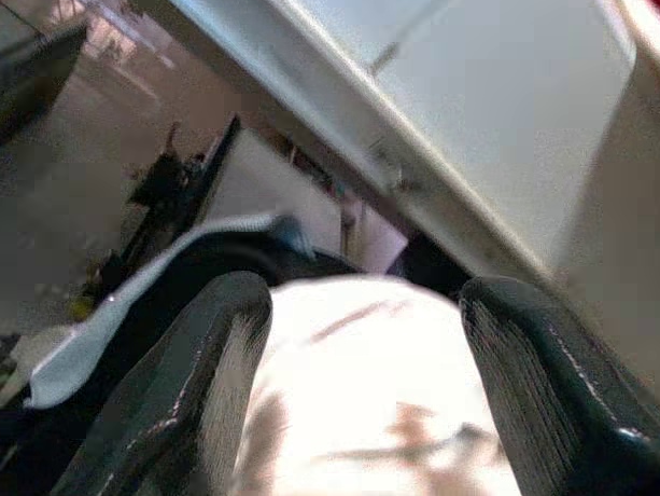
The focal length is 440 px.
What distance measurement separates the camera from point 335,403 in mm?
133

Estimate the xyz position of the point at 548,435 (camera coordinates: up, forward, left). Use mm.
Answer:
(-29, 67, -34)

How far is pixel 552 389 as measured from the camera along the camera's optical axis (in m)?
0.064

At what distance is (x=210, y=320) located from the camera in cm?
7.5

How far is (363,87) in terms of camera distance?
0.933 ft

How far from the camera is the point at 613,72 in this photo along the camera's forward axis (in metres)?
0.279

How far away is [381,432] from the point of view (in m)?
0.128

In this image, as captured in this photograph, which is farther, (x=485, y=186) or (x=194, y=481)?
(x=485, y=186)

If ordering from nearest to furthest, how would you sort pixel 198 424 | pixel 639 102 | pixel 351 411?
pixel 198 424 → pixel 351 411 → pixel 639 102

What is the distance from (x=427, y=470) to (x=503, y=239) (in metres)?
0.260

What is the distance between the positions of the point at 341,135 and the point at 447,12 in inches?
4.41

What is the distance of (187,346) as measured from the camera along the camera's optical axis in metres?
0.069

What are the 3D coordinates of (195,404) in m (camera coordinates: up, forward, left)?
(-0.022, 0.061, 0.019)

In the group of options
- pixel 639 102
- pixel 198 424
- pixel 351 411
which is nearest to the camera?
pixel 198 424

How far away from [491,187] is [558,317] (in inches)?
10.45

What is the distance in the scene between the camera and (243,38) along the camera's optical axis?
0.301 metres

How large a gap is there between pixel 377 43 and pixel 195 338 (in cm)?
24.7

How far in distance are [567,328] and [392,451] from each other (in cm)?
7.3

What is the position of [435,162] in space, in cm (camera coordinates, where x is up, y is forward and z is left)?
(6.0, 30.7, -7.4)

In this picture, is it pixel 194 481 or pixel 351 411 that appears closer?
pixel 194 481

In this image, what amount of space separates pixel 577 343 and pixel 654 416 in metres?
0.013

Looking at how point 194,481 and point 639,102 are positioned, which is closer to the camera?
point 194,481

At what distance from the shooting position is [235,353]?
7.5 cm
